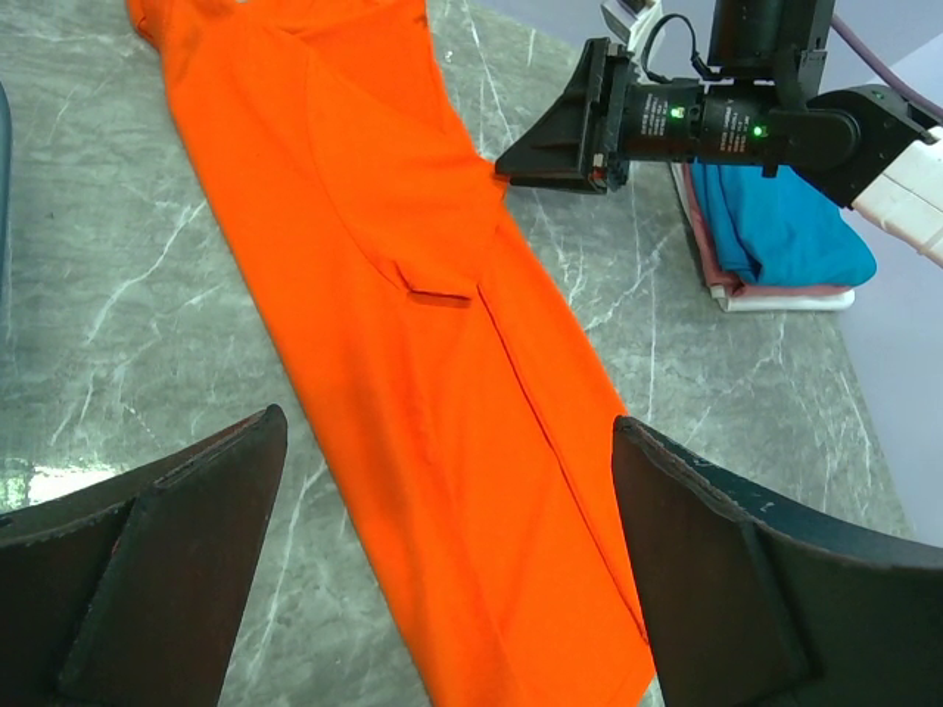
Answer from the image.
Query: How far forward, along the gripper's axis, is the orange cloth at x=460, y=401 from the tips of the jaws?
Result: 16.6cm
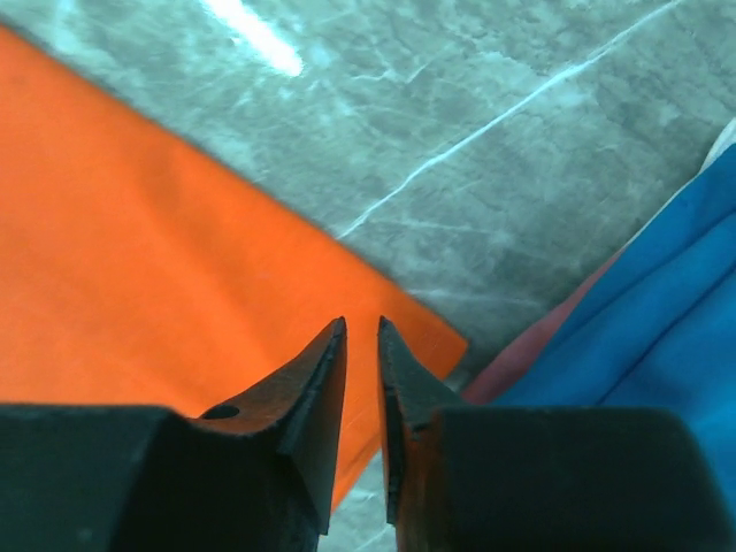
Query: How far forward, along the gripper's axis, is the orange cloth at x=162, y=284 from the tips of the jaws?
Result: 3.4cm
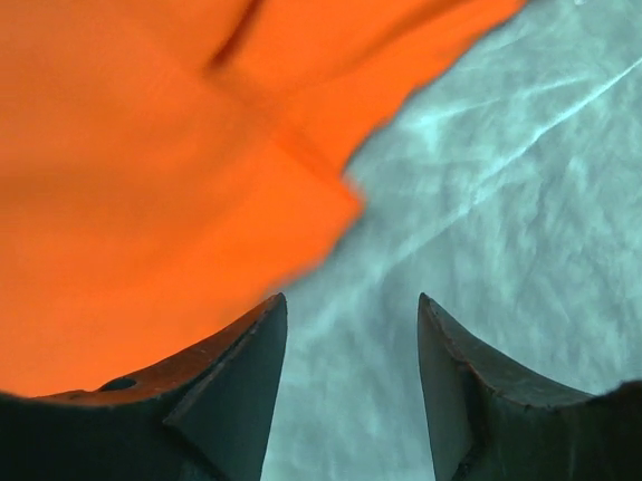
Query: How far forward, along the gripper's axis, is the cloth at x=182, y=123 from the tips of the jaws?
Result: 8.5cm
